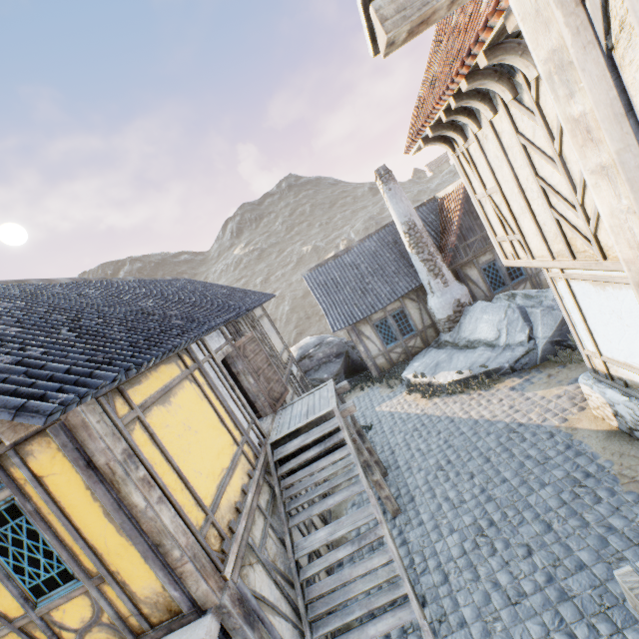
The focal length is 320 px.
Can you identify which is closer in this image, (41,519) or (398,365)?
(41,519)

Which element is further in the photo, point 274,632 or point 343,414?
point 343,414

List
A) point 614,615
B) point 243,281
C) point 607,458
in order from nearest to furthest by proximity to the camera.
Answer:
point 614,615 → point 607,458 → point 243,281

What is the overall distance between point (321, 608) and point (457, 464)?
14.9 feet

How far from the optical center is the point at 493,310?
11.5 m

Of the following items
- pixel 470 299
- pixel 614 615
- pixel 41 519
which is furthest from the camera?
pixel 470 299

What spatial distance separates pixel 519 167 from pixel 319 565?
22.7ft

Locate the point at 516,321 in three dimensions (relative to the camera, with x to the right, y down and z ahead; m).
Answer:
(6.54, 0.08, 10.59)

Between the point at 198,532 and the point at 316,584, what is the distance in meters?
2.49

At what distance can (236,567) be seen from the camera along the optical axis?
14.0 ft

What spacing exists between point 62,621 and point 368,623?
3975 millimetres

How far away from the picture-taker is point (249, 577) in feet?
14.7

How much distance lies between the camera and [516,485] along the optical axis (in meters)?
6.54

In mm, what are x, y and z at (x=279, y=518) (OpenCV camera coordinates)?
(-769, 3787, 6074)

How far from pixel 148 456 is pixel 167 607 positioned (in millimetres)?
1751

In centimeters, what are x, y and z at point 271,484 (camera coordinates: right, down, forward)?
(-97, 332, 641)

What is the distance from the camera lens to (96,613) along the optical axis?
12.5 feet

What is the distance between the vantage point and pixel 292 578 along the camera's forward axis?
5.43 metres

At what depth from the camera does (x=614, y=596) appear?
171 inches

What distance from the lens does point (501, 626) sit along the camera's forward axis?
184 inches

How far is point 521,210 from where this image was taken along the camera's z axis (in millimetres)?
5020

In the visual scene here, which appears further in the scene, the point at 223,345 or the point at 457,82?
the point at 223,345

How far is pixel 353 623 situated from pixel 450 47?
957 cm
